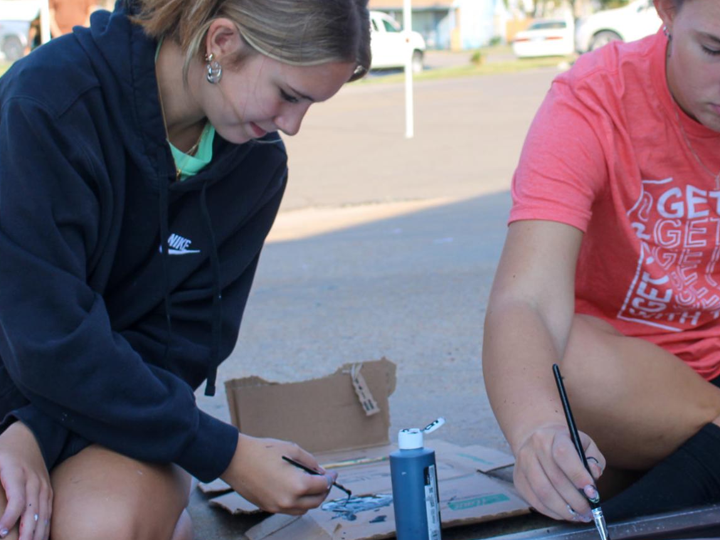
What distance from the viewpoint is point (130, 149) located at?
195cm

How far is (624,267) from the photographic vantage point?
7.17 ft

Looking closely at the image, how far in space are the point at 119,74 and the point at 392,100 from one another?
597 inches

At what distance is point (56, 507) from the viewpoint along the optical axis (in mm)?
1898

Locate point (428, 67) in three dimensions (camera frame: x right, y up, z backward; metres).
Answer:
(1.72, 5.07, -28.83)

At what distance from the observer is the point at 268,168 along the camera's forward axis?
85.9 inches

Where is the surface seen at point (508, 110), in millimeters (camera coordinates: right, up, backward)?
(1743, 1881, -13512)

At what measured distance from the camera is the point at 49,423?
195cm

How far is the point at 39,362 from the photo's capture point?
71.0 inches

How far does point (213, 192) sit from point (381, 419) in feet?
2.41

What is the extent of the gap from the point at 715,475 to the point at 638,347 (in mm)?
268

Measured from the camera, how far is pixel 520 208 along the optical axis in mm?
2020

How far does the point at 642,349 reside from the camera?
2.13 metres

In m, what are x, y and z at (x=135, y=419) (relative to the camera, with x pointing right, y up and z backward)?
(-0.36, -0.24, -1.89)

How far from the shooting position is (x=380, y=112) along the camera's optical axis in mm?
14479

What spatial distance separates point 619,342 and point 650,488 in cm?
27

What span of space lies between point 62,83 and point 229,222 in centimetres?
41

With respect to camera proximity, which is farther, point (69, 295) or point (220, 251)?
point (220, 251)

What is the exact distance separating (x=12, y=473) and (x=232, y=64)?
0.72 m
